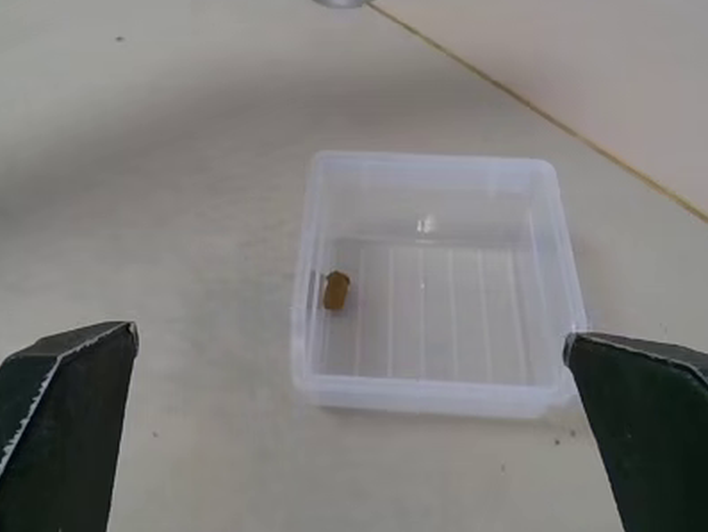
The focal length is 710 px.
When you look at this photo, can you tell me which of the two, the spot at pixel (245, 272) or the spot at pixel (232, 491), is positioned farther away from the camera that took it? the spot at pixel (245, 272)
Tell me how far into the scene the spot at pixel (450, 507) sits, measured from the camera. ~0.248 meters
distance from the spot at pixel (245, 272) to the spot at pixel (298, 388)? ~0.065 meters
Okay, the spot at pixel (298, 388) versus the spot at pixel (273, 145): which one's closer to the camera? the spot at pixel (298, 388)
In this picture, how far from the camera is the spot at pixel (270, 343)? ~0.290 meters
The spot at pixel (480, 418) is how far from the camera? ~0.274 meters
